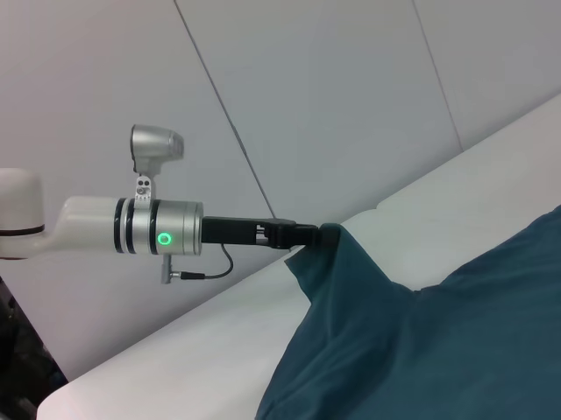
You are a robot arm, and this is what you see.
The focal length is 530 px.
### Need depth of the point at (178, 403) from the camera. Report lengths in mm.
600 mm

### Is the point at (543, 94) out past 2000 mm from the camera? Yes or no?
No

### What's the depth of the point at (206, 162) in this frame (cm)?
84.6 cm

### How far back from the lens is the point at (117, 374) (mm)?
741 mm

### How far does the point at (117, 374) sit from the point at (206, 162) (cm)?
34.0 cm

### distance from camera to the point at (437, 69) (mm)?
958 mm

